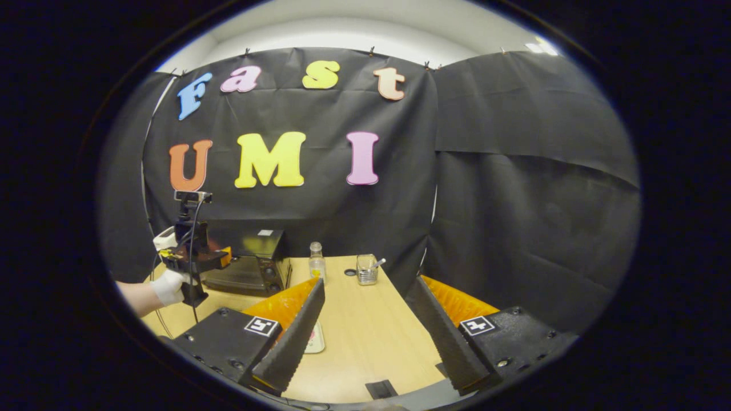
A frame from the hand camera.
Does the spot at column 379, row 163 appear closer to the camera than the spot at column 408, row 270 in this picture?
yes
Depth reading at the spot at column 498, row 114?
around 0.546 m
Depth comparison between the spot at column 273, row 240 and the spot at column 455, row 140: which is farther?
the spot at column 455, row 140
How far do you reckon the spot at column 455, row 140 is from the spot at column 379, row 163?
around 0.442 m
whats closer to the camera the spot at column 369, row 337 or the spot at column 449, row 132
the spot at column 369, row 337
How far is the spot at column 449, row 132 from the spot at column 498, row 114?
around 0.337 m
